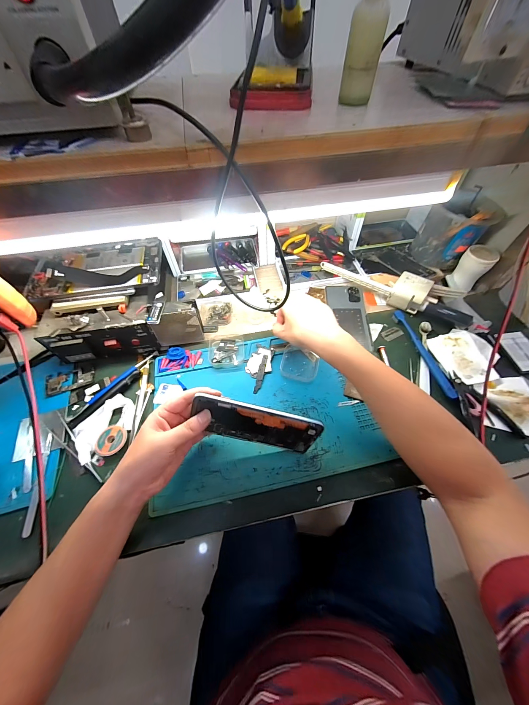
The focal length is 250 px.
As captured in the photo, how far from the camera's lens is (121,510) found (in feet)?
0.869

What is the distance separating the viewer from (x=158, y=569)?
2.895 ft

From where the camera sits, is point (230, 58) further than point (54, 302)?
No

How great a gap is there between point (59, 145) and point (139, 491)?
1.144ft

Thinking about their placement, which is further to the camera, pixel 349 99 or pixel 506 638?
pixel 349 99

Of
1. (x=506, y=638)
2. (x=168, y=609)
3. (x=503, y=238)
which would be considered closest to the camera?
(x=506, y=638)

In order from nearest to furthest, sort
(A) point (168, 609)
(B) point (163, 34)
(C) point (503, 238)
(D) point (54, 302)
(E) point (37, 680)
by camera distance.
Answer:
(B) point (163, 34), (E) point (37, 680), (D) point (54, 302), (C) point (503, 238), (A) point (168, 609)

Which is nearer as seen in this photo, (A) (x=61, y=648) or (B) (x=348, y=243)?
(A) (x=61, y=648)

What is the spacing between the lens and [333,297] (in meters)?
0.514

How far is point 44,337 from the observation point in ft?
1.244

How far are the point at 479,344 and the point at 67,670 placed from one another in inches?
53.44

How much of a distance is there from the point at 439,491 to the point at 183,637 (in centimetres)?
102.7

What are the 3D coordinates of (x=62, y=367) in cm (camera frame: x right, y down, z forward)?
(-36.4, 2.6, 44.6)

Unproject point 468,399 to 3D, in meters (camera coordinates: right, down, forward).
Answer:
(0.317, 0.073, 0.386)

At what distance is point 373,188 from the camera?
0.948 feet

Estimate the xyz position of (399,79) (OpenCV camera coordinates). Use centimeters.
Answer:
(22.8, -45.9, 41.7)

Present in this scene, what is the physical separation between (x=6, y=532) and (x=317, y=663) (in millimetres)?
415

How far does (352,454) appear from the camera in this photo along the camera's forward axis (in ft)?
1.161

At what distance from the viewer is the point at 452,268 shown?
537mm

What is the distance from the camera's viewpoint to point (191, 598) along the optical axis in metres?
0.847

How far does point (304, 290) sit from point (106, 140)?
1.251ft

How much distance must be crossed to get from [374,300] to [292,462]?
14.89 inches

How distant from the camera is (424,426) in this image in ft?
0.895
